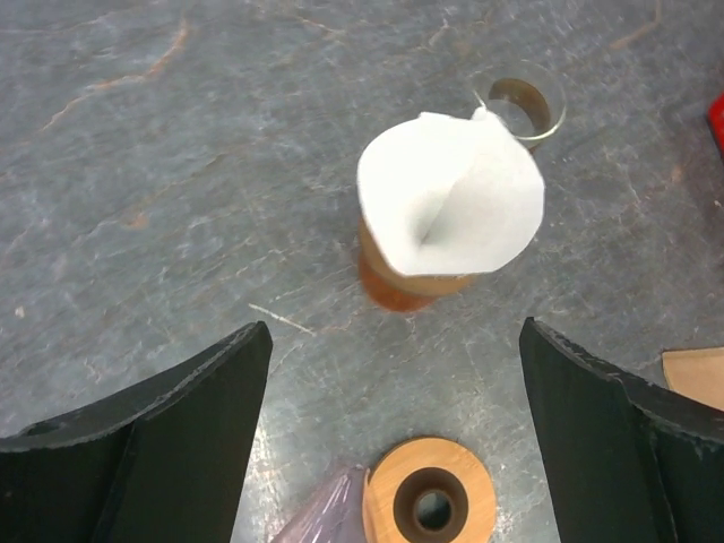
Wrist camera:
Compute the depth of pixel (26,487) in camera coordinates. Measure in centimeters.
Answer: 5.5 cm, roughly.
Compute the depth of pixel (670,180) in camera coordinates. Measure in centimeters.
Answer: 52.2 cm, roughly.
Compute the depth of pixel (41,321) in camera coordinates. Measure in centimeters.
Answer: 46.1 cm, roughly.
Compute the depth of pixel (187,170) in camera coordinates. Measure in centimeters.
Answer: 49.5 cm, roughly.
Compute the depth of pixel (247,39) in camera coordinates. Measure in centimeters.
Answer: 52.7 cm, roughly.
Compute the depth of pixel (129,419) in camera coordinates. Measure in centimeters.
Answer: 7.9 cm, roughly.
